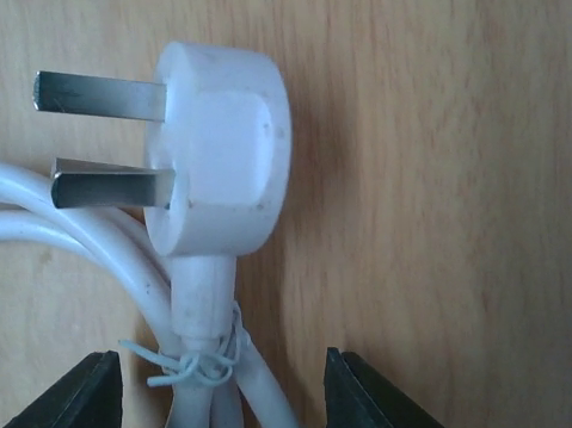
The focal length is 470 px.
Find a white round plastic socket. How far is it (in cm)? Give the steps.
Pixel: (223, 137)
Endpoints: (216, 254), (220, 46)
Size in pixels = sqrt((220 - 216)^2 + (254 - 46)^2) = 208 px
Real size ≈ 3.4 cm
Distance = focal length * real size / size in pixels = 470 * 3.4 / 208 = 7.7 cm
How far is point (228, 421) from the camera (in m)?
0.10
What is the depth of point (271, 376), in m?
0.10
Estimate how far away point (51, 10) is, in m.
0.10
